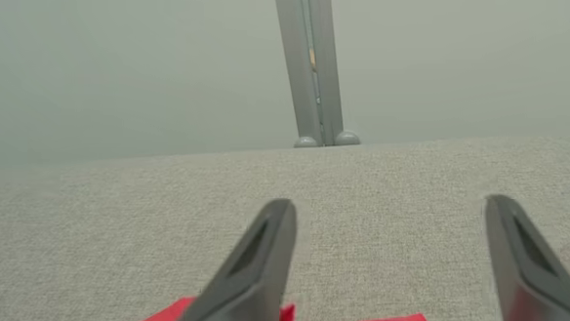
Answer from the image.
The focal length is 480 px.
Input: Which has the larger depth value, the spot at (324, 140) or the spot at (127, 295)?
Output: the spot at (324, 140)
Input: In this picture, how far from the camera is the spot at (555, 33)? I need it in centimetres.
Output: 65.0 centimeters
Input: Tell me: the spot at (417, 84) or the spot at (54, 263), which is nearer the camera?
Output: the spot at (54, 263)
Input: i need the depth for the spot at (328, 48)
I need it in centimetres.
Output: 71.5 centimeters
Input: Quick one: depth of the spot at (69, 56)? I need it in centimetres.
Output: 76.7 centimeters
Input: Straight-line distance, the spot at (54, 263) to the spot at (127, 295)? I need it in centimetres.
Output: 7.4 centimeters
